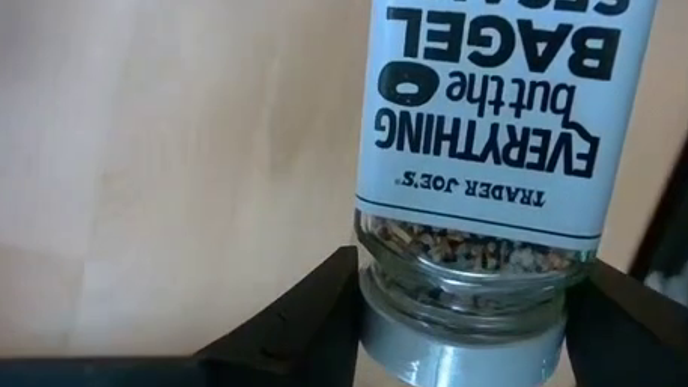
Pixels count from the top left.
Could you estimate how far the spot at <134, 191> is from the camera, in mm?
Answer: 186 mm.
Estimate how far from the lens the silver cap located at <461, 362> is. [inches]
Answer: 3.3 in.
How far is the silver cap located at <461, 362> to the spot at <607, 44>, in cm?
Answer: 5.8 cm.
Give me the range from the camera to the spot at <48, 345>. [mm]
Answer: 199 mm.
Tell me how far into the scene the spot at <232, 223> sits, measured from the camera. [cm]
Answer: 19.3 cm.
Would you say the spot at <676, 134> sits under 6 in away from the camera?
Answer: No.
